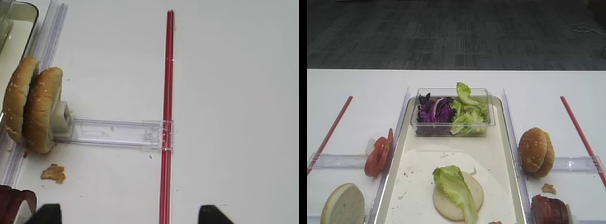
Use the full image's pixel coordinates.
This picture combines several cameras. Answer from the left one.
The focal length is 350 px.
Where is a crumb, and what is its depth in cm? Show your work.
Pixel: (53, 172)
Edges: (43, 170), (66, 175)
Span in the image = √((66 - 43)² + (175 - 170)²) = 24 px
Physical span ≈ 2.6 cm
Depth = focal length × physical span / span in the image = 350 × 2.6 / 24 = 37.9 cm
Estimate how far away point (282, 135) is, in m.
0.40
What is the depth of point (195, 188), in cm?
36.2
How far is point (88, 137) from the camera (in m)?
0.40
